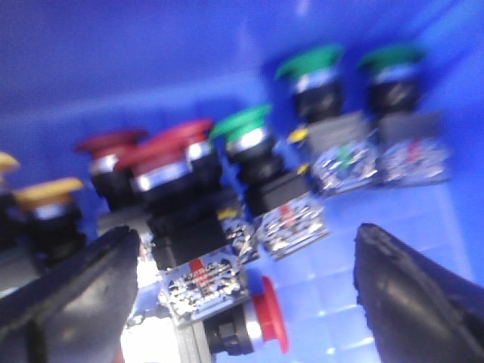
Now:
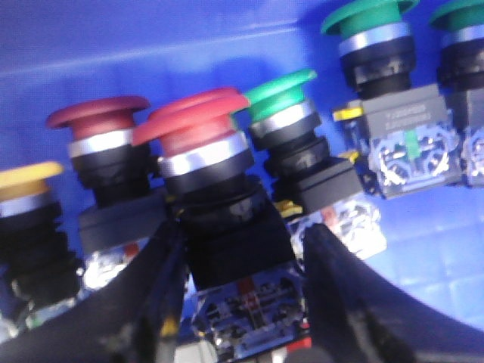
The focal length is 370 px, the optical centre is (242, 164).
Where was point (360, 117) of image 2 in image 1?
[306, 138]
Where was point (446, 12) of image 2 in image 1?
[367, 62]
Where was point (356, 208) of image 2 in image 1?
[305, 206]
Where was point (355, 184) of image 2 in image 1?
[303, 188]
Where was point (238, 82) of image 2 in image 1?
[215, 115]
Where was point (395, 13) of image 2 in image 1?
[328, 66]
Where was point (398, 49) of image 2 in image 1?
[329, 89]
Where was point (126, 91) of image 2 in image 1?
[129, 125]
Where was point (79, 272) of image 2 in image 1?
hidden
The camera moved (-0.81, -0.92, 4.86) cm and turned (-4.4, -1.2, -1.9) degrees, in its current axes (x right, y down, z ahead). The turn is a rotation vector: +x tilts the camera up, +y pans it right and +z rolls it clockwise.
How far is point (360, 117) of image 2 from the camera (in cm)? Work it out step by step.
In image 1: (306, 138)
Lens distortion: small
Without the rotation = (306, 138) rotated by (4.4, 1.2, 1.9) degrees = (316, 111)
Disparity in x = 316 - 360 = -44 px
Pixels from centre = 316 - 242 = 74 px
Depth = (focal length * move right - pixels from centre * move ahead) / disparity = (370 * (-0.81) - 74 * 4.86) / (-44) = (-299.7 - 359.64) / (-44) = -659.34 / (-44) = 15.0 cm
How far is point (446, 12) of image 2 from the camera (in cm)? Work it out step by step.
In image 1: (367, 62)
Lens distortion: small
Without the rotation = (367, 62) rotated by (4.4, 1.2, 1.9) degrees = (383, 34)
Disparity in x = 383 - 446 = -63 px
Pixels from centre = 383 - 242 = 141 px
Depth = (focal length * move right - pixels from centre * move ahead) / disparity = (370 * (-0.81) - 141 * 4.86) / (-63) = (-299.7 - 685.26) / (-63) = -984.96 / (-63) = 15.6 cm
